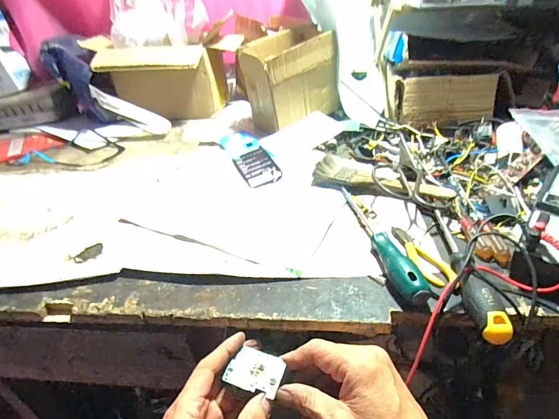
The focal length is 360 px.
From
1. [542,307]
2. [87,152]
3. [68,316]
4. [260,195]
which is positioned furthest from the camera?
[87,152]

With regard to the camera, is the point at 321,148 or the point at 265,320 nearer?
the point at 265,320

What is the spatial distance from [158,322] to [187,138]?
408mm

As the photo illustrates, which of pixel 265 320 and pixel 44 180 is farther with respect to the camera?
pixel 44 180

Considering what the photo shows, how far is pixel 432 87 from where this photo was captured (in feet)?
1.849

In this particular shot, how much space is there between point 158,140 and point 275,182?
285 mm

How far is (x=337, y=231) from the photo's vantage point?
0.438 meters

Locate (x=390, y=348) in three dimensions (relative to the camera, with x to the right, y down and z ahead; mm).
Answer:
(145, 181, 463)

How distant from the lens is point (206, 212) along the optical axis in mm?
494

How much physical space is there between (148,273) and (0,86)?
66.3 cm

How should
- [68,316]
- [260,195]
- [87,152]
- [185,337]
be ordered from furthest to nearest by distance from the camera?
[87,152]
[260,195]
[185,337]
[68,316]

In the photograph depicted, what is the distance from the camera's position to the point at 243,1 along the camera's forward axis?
786 millimetres

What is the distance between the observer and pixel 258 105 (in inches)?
25.51

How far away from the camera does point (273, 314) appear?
35.1 centimetres

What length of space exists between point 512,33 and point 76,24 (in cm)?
86.0

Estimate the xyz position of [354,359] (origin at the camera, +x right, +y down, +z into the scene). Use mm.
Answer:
(61, 122, 289)

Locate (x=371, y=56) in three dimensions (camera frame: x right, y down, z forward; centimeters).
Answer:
(20.6, -34.1, 79.3)

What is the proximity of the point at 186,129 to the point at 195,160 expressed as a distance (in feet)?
0.389

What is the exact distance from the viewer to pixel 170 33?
731 millimetres

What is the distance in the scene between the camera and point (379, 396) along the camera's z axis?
27.2cm

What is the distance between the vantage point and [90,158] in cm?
65.8

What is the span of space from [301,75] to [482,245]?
0.390 meters

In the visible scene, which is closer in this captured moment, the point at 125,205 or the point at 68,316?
the point at 68,316
